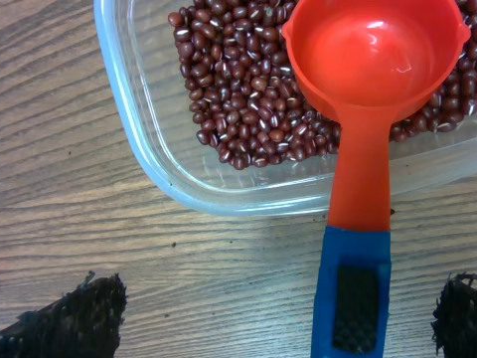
fingertip-to-bright orange-red plastic scoop at (374, 49) displacement (centimeters) = right 3.7, up 6.4, forward 7.1
